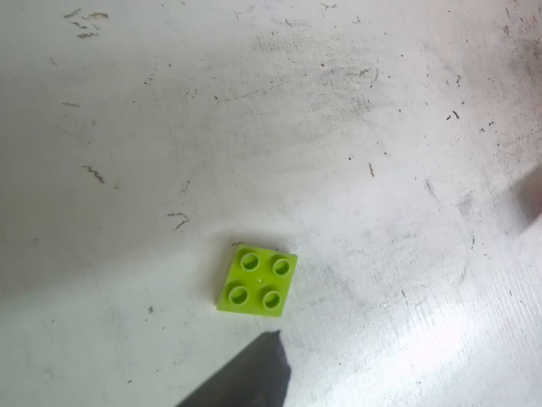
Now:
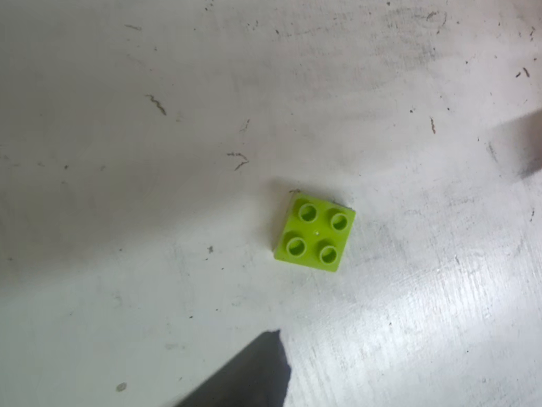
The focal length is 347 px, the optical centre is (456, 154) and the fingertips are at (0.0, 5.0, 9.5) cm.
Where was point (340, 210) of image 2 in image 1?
[282, 256]
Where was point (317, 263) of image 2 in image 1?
[260, 310]
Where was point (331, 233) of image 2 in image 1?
[274, 279]
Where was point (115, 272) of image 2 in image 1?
[46, 345]
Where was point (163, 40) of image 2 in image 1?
[101, 114]
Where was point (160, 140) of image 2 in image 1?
[97, 208]
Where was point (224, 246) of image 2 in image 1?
[165, 305]
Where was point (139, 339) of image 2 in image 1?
out of view
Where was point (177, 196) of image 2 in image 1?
[115, 261]
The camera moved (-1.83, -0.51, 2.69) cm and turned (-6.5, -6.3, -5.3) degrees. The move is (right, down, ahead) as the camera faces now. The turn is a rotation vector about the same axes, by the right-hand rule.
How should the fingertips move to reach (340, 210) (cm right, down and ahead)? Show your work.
In image 1: (282, 256)
Lens distortion: small
Corrected for the turn = (282, 256) rotated by (6.5, 6.3, 5.3) degrees = (325, 197)
Parallax in x = 325 - 340 = -15 px
Pixels from centre = 325 - 456 = -131 px
Depth = (focal length × move right - pixels from centre × move ahead) / parallax = (347 × (-1.83) - (-131) × 2.69) / (-15) = (-635.01 - (-352.39)) / (-15) = -282.62 / (-15) = 18.8 cm
Right of the camera ≈ -6.4 cm
Down from the camera ≈ 2.8 cm
Offset = (right, down, depth) - fingertips = (-6.4, 2.8, 18.8) - (0.0, 5.0, 9.5) = (-6.4, -2.2, 9.3) cm
Would closing now pinch that exact spot? no
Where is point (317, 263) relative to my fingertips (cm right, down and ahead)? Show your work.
In image 1: (260, 310)
Lens distortion: small, but non-square pixels can throw off triangulation
Depth ≈ 17.8 cm
Right of the camera ≈ -7.2 cm
Down from the camera ≈ 5.2 cm
Offset = (right, down, depth) - fingertips = (-7.2, 5.2, 17.8) - (0.0, 5.0, 9.5) = (-7.2, 0.2, 8.3) cm
Would closing now pinch that exact spot? no
